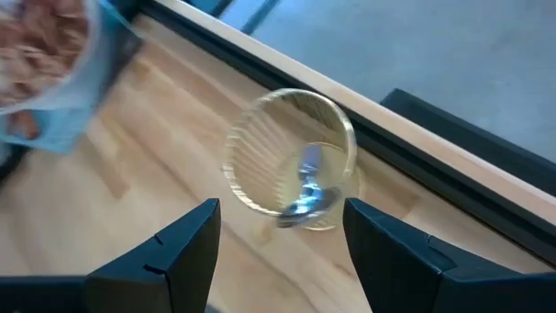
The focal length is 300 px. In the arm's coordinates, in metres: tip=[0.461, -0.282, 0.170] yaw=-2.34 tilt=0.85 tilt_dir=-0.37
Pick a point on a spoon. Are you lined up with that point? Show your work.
Spoon: at (316, 200)
Spot straight below the gripper: (357, 261)
Error right in the image: about -0.009 m
Error up in the image: about 0.028 m
Image right, in the arm's axes = (cos(yaw), sin(yaw)) = (cos(-2.34), sin(-2.34)) = (-0.696, -0.718)
Image up, in the arm's axes = (-sin(yaw), cos(yaw)) = (0.718, -0.696)
Move = error right * image right + error up * image up = -0.009 * (-0.696, -0.718) + 0.028 * (0.718, -0.696) = (0.026, -0.013) m
Target = tip + move = (0.461, -0.282) + (0.026, -0.013) = (0.487, -0.295) m
Distance to move = sqrt(0.026^2 + (-0.013)^2) = 0.029 m
Lined up (within 0.02 m)? 0.029 >= 0.02, so no
